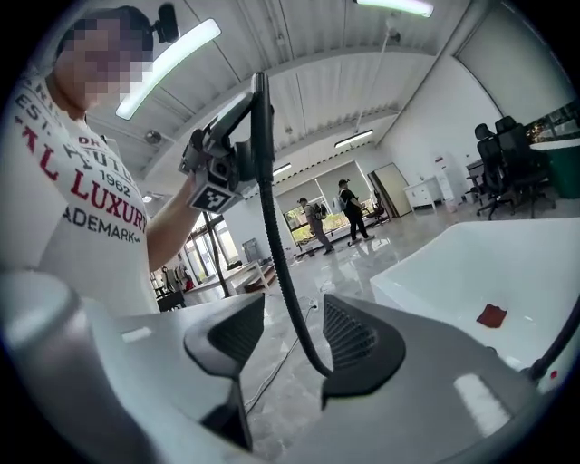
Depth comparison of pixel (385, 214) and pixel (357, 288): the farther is pixel (385, 214).
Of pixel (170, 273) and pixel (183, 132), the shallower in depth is pixel (183, 132).
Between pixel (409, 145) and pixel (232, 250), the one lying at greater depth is pixel (232, 250).
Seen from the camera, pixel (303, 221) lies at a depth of 4.7 meters.
